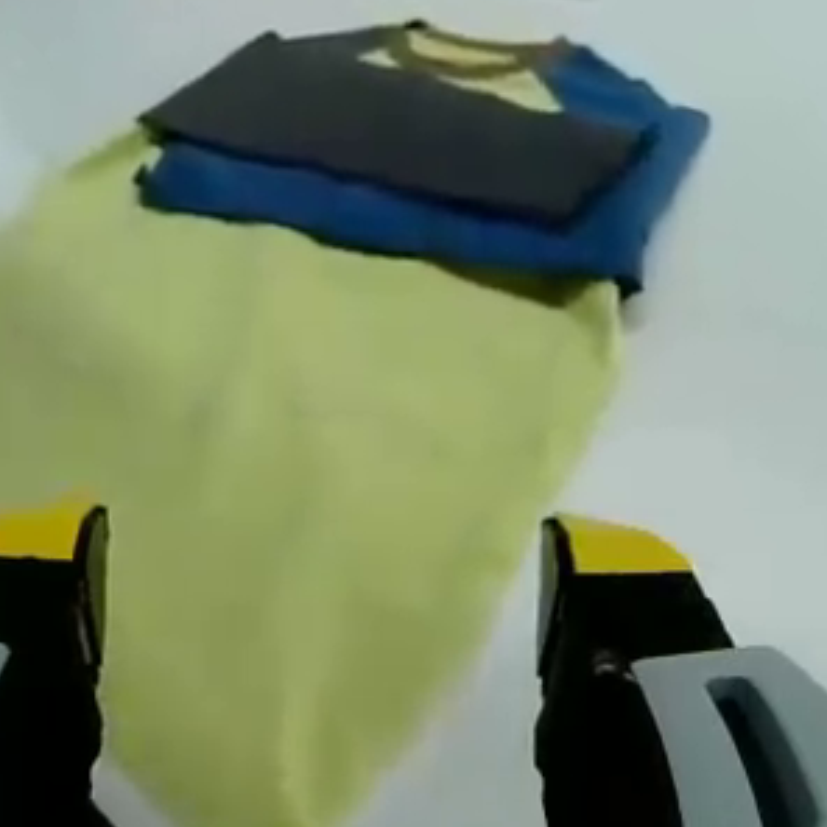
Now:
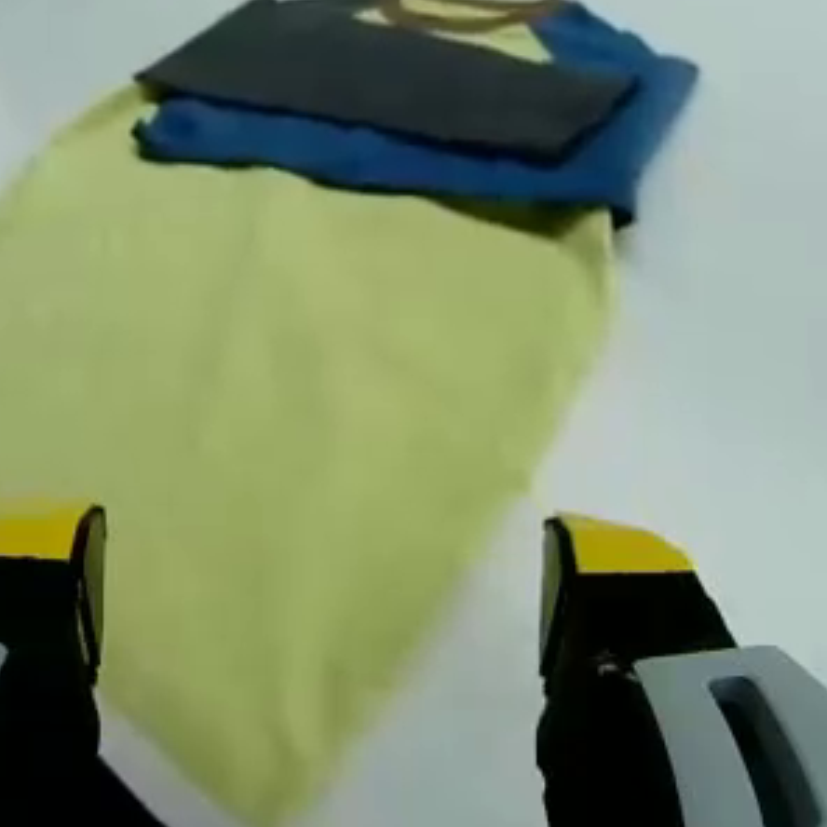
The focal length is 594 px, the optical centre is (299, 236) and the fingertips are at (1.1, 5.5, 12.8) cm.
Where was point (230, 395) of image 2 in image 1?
[229, 458]
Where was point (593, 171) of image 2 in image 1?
[601, 237]
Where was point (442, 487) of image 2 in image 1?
[440, 558]
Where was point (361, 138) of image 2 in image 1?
[364, 194]
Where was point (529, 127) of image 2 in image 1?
[536, 186]
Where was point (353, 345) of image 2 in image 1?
[353, 412]
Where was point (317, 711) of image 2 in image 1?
[314, 765]
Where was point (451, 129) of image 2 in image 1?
[456, 187]
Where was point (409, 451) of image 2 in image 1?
[407, 521]
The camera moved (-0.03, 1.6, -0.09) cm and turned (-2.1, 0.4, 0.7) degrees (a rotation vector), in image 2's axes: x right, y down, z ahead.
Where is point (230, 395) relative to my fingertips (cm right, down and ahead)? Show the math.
Same point in image 1: (229, 458)
Lens distortion: too large to triangulate
Estimated depth ≈ 19.7 cm
Right of the camera ≈ -2.4 cm
Down from the camera ≈ 5.4 cm
Offset = (right, down, depth) - fingertips = (-2.4, 5.4, 19.7) - (1.1, 5.5, 12.8) = (-3.5, -0.1, 6.9) cm
Is that point where the fingertips would close? no
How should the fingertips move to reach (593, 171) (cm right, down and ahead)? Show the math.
Same point in image 1: (601, 237)
Lens distortion: too large to triangulate
Estimated depth ≈ 21.3 cm
Right of the camera ≈ 11.6 cm
Down from the camera ≈ -2.6 cm
Offset = (right, down, depth) - fingertips = (11.6, -2.6, 21.3) - (1.1, 5.5, 12.8) = (10.5, -8.1, 8.5) cm
Is that point where the fingertips would close? no
